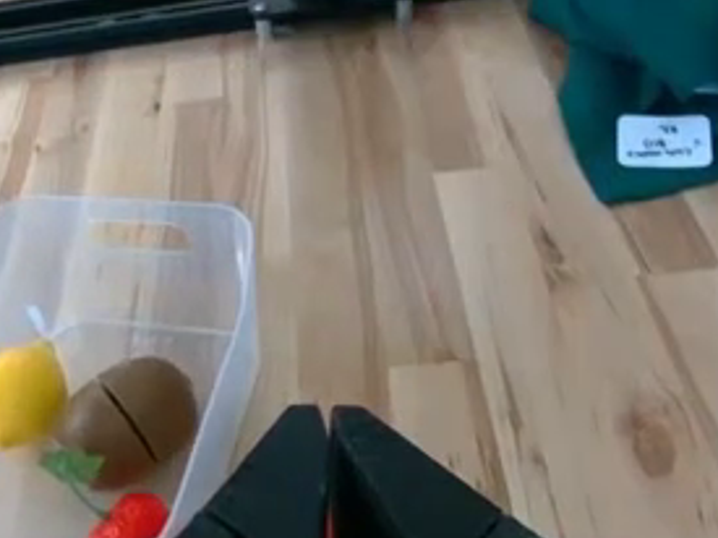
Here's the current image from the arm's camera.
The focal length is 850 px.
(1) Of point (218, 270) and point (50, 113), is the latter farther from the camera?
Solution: Yes.
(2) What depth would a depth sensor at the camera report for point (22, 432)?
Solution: About 39.7 centimetres.
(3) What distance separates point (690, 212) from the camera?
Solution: About 49.2 centimetres.
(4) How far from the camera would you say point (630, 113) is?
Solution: About 54.2 centimetres.
